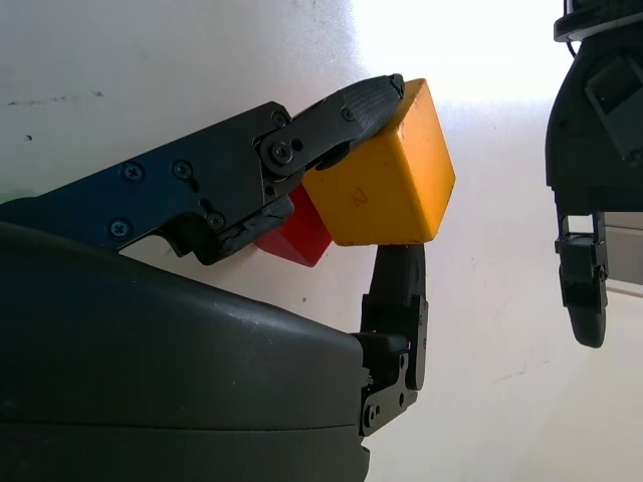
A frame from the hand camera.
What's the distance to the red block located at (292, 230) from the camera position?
178 mm
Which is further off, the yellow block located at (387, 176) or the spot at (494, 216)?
The spot at (494, 216)
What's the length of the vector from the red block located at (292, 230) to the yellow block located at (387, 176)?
63 mm
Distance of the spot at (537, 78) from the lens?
405 mm
